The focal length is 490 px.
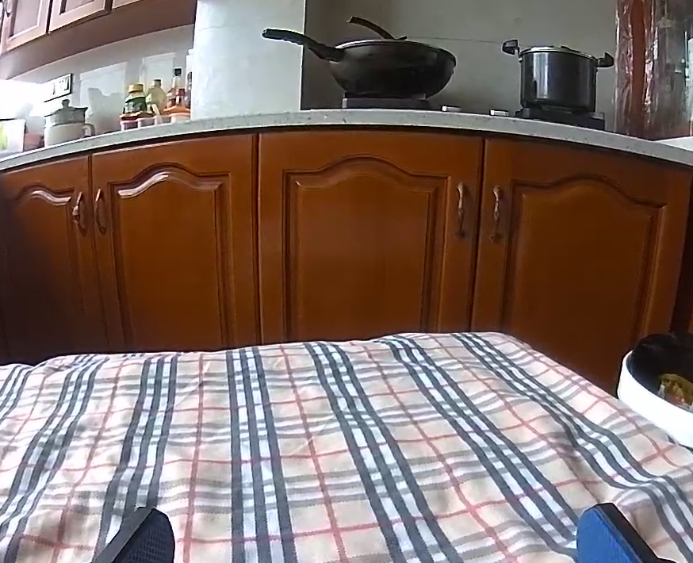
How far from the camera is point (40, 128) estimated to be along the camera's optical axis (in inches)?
61.61

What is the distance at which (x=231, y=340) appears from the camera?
1110 mm

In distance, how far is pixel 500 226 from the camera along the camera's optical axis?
3.067 ft

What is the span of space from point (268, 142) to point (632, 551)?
1008 mm

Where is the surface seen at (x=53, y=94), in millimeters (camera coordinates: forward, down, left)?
(1651, -816, 1186)

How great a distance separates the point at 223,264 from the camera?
1073 millimetres

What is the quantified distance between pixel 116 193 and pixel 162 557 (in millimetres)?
1158

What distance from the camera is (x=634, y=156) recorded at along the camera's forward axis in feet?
2.767

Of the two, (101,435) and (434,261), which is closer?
(101,435)

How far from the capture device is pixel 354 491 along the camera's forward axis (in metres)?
0.264

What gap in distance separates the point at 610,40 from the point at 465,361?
137.5 cm

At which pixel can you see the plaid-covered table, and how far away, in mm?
(354, 500), 255 mm

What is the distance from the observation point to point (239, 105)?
1.290 metres

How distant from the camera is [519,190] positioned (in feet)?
2.992

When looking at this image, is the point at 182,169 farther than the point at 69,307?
No

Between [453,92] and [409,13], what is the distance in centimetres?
29.4

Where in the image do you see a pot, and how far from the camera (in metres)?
[560,76], 1.038 metres

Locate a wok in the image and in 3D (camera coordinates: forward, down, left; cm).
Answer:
[385, 64], at (108.8, -52.1, -8.5)

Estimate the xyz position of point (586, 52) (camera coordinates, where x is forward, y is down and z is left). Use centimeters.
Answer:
(128.3, -74.8, -71.6)

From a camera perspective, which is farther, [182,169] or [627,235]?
[182,169]
